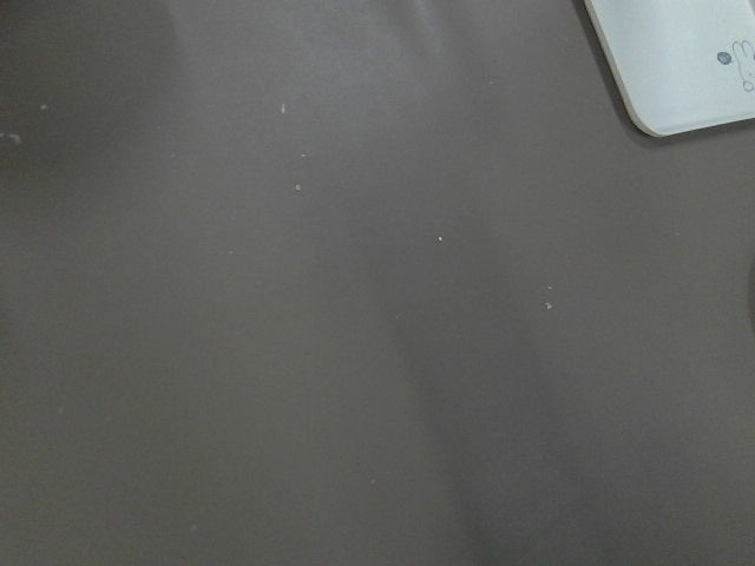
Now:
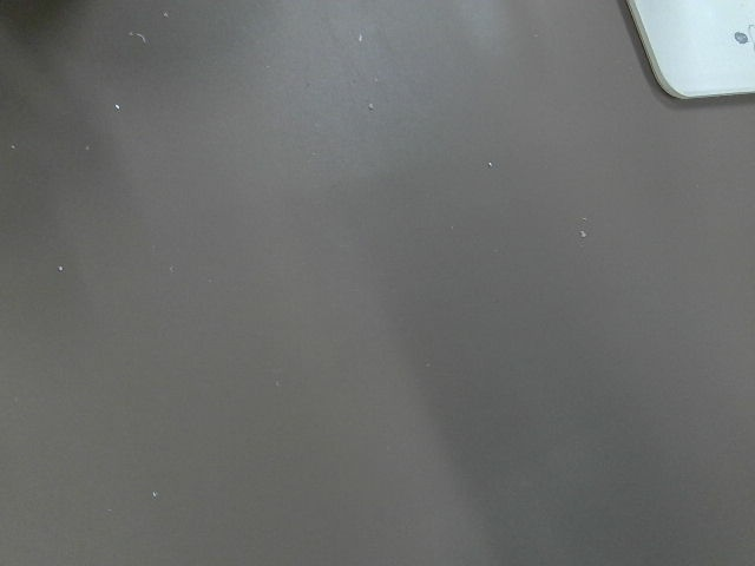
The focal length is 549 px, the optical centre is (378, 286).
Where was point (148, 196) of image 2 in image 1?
[24, 330]
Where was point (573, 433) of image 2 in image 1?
[540, 541]
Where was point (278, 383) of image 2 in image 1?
[188, 536]
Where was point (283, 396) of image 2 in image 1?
[194, 551]
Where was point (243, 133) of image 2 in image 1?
[141, 239]
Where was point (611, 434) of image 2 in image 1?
[583, 536]
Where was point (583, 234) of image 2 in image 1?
[548, 305]
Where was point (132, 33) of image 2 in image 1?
[3, 134]
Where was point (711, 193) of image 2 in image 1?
[693, 241]
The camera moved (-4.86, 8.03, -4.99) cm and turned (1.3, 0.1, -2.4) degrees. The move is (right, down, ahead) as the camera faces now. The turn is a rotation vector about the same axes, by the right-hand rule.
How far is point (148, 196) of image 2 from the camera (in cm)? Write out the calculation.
Same point in image 1: (24, 330)
Lens distortion: small
Corrected for the turn = (24, 330) rotated by (-1.3, -0.1, 2.4) degrees = (20, 328)
Shift in y = 328 - 196 = 132 px
Pixels from centre = 328 - 286 = 42 px
Depth = (focal length * move down - pixels from centre * move ahead) / shift = (549 * 8.03 - 42 * (-4.99)) / 132 = (4408.47 - (-209.58)) / 132 = 4618.05 / 132 = 35.0 cm
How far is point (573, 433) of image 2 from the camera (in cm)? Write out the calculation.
Same point in image 1: (540, 541)
Lens distortion: small
Corrected for the turn = (540, 541) rotated by (-1.3, -0.1, 2.4) degrees = (530, 563)
Shift in y = 563 - 433 = 130 px
Pixels from centre = 563 - 286 = 277 px
Depth = (focal length * move down - pixels from centre * move ahead) / shift = (549 * 8.03 - 277 * (-4.99)) / 130 = (4408.47 - (-1382.23)) / 130 = 5790.7 / 130 = 44.5 cm
